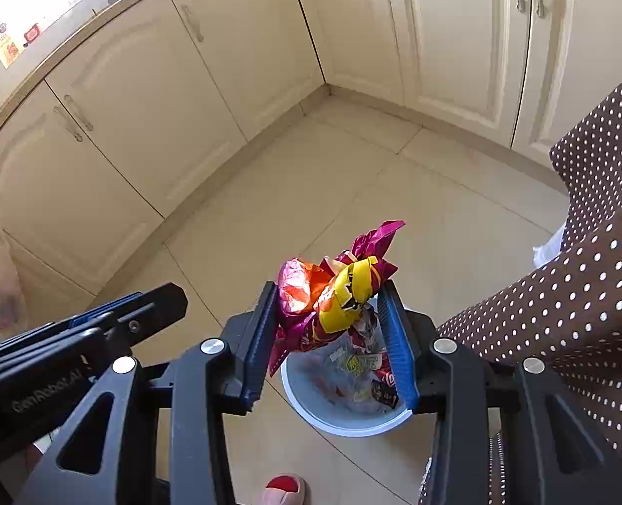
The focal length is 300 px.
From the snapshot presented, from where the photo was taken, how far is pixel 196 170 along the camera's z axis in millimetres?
1002

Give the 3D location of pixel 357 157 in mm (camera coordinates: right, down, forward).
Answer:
(160, -327, 1010)

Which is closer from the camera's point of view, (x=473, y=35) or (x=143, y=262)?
(x=473, y=35)

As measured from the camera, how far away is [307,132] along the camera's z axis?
115.7cm

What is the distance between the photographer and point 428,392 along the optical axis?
6.7 centimetres

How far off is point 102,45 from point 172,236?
73.6 centimetres

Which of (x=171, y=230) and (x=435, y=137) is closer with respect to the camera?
(x=435, y=137)

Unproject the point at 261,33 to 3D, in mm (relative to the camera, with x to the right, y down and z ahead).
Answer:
(-184, -738, 833)

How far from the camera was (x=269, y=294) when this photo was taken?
0.111 meters

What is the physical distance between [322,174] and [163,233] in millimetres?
635

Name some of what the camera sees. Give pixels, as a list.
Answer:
- bin [352, 421]

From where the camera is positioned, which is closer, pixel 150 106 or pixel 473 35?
pixel 473 35

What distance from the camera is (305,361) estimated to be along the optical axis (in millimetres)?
543

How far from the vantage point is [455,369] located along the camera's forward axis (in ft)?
0.226

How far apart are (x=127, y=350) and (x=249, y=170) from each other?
1118 mm

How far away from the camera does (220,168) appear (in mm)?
1077

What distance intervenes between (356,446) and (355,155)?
2.955 feet

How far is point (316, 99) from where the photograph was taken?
1194 millimetres
